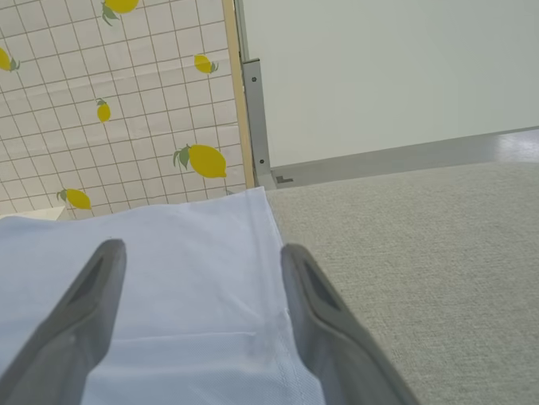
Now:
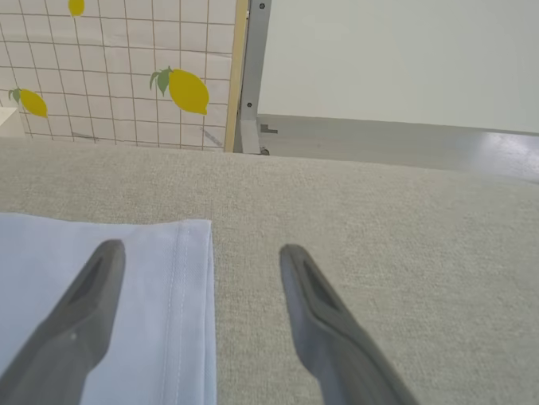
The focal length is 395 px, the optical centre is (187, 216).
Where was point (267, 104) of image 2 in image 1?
[278, 157]
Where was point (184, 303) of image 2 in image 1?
[245, 289]
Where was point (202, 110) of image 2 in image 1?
[222, 174]
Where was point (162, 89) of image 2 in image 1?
[185, 164]
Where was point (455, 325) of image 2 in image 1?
[455, 265]
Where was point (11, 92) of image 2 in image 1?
[59, 194]
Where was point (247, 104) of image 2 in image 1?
[259, 161]
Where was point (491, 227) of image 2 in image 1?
[476, 197]
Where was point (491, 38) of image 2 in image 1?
[462, 58]
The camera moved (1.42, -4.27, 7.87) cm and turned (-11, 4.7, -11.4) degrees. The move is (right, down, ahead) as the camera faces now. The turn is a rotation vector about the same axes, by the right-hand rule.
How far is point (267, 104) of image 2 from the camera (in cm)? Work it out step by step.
In image 1: (278, 157)
Lens distortion: small
Corrected for the turn = (278, 157) rotated by (11, -4.7, 11.4) degrees = (266, 95)
Disparity in y = 95 - 104 = -9 px, too small to triangulate
Depth by eye ≈ 95.1 cm
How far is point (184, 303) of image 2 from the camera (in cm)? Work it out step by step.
In image 1: (245, 289)
Lens distortion: small
Corrected for the turn = (245, 289) rotated by (11, -4.7, 11.4) degrees = (204, 219)
Disparity in y = 219 - 303 = -84 px
Pixels from centre = 219 - 216 = 3 px
Depth = (focal length × move down - pixels from centre × move ahead) / disparity = (395 × (-4.27) - 3 × 7.87) / (-84) = (-1686.65 - 23.61) / (-84) = -1710.26 / (-84) = 20.4 cm
